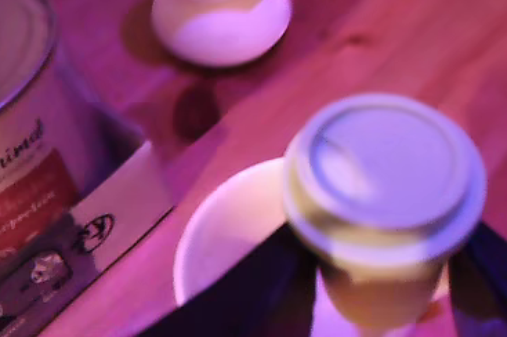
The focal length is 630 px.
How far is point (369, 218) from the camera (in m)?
0.099
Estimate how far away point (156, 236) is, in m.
0.297
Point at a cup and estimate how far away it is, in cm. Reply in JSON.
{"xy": [384, 184], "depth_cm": 10.5}
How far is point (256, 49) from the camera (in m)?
0.363
